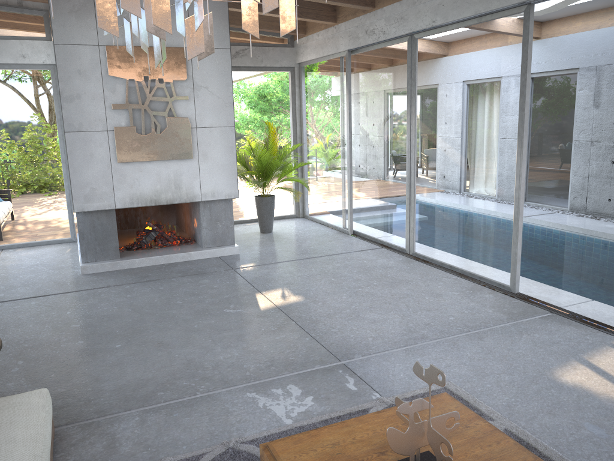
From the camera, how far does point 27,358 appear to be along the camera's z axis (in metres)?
4.18

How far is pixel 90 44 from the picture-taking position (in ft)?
20.0

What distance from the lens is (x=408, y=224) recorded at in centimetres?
693

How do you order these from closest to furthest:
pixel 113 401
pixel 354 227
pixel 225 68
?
pixel 113 401 < pixel 225 68 < pixel 354 227

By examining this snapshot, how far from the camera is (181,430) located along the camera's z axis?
3.14 m

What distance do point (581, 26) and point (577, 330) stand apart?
22.1ft

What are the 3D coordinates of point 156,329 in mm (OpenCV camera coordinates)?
(-1328, 872, 4700)

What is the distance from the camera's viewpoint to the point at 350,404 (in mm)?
3373

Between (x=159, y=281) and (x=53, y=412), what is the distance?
2.80 metres

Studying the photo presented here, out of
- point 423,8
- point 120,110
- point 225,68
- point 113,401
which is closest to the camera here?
point 113,401

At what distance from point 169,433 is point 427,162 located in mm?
4480

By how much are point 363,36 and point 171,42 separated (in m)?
2.53

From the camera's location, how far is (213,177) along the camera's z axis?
274 inches

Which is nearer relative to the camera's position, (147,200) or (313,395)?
(313,395)

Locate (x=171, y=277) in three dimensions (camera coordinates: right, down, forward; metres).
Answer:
(-1.60, 0.56, 6.28)

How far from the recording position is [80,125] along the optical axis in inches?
244

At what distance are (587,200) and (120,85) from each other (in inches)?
303

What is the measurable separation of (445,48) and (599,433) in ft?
14.1

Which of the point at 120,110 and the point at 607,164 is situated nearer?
the point at 120,110

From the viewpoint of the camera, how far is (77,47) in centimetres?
605

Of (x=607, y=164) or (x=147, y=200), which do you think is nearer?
(x=147, y=200)

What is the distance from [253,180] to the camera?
8.20m

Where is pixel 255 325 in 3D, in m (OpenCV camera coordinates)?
(-0.46, 0.84, 4.73)
